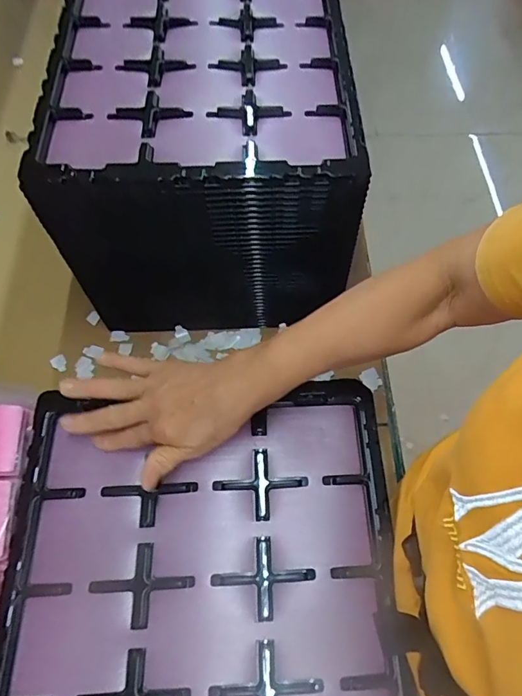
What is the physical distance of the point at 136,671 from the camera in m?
0.339

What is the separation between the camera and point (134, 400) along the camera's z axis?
406 mm

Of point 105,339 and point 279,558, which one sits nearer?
point 279,558

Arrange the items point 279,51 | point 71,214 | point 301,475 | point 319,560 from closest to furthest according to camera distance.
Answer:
point 319,560 → point 301,475 → point 71,214 → point 279,51

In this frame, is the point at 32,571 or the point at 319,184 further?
the point at 319,184

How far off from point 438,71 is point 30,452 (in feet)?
8.186

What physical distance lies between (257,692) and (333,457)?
0.665 ft

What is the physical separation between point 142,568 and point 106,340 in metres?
0.353

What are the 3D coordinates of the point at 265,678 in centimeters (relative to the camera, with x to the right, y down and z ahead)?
(0.3, 26.5, 33.4)

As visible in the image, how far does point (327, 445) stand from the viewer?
42.8cm

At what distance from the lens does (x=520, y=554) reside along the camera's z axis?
198 mm

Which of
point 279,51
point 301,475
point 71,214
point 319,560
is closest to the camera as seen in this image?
point 319,560

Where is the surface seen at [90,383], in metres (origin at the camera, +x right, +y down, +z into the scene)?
(-0.152, 0.033, 0.409)

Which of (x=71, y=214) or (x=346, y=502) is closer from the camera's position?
(x=346, y=502)

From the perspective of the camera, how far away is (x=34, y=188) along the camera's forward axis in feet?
1.415

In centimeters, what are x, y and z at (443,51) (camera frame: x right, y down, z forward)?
(86.0, -138.0, 217.1)

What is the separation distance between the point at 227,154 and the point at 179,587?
1.300ft

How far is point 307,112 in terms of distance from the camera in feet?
1.561

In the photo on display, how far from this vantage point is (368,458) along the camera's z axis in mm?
416

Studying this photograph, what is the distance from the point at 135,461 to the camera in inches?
16.59

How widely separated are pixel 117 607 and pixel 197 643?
7.4 cm

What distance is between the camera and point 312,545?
380mm

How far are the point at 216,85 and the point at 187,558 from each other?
467 mm
